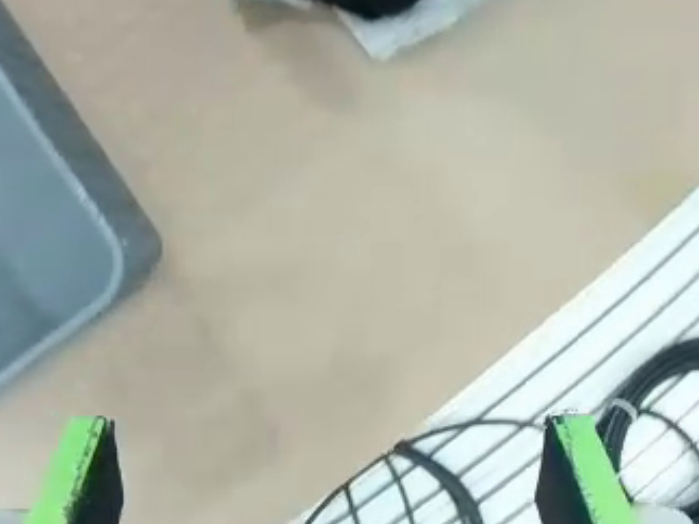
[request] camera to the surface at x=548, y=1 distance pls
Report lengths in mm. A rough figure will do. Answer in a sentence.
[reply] In this image, the depth of the surface at x=548, y=1 is roughly 448mm.
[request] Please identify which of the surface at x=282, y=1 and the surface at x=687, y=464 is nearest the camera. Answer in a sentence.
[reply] The nearer to the camera, of the surface at x=282, y=1 and the surface at x=687, y=464, is the surface at x=282, y=1.
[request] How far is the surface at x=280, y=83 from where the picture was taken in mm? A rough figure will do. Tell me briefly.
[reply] The depth of the surface at x=280, y=83 is 450mm.
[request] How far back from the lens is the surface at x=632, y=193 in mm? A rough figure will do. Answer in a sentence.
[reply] By my estimate, the surface at x=632, y=193 is 458mm from the camera.
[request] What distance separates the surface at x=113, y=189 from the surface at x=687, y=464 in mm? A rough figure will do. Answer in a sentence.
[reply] The vector from the surface at x=113, y=189 to the surface at x=687, y=464 has a length of 517mm.
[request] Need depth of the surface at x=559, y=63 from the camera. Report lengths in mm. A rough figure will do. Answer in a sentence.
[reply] The range from the camera to the surface at x=559, y=63 is 451mm.
